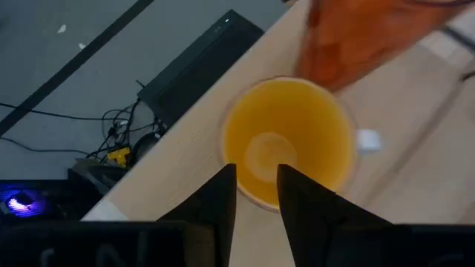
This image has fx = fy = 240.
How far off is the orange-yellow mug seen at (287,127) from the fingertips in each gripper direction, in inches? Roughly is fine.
1 inch to the right / 0 inches up / 3 inches forward

